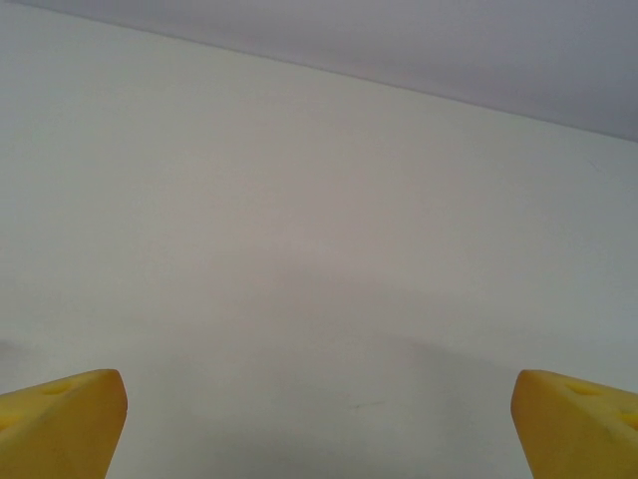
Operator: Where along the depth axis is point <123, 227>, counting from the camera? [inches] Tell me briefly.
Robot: The estimated depth of point <123, 227> from the camera is 8.8 inches.
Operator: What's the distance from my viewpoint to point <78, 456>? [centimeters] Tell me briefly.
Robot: Point <78, 456> has a depth from the camera of 7.6 centimeters.
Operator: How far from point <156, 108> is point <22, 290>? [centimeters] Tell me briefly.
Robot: The direct distance between point <22, 290> and point <156, 108> works out to 19.5 centimeters.
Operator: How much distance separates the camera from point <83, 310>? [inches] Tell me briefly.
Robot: Point <83, 310> has a depth from the camera of 7.2 inches.
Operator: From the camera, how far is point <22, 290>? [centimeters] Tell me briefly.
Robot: From the viewpoint of this photo, point <22, 290> is 18.6 centimeters away.
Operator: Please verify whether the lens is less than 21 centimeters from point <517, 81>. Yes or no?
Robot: no
